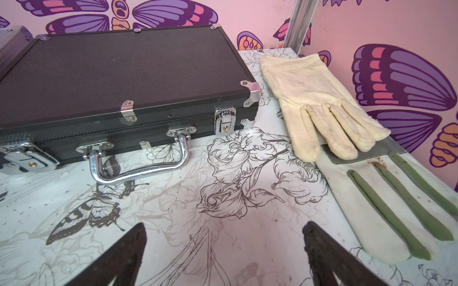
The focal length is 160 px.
To center the medium black case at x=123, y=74 on the gripper's axis, what sideways and vertical motion is required? Answer: Left by 12.9 centimetres, up by 6.7 centimetres.
Determine if the end effector, advanced 30 centimetres along its pointing direction, would still be short of the medium black case. Answer: No.
Q: in the end effector's frame, how should the end effector translate to align with the cream glove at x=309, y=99? Answer: Right by 12.8 centimetres, up by 3.0 centimetres.
how far forward along the tool axis is the cream glove relative to the finger tips Answer: 18.6 centimetres.
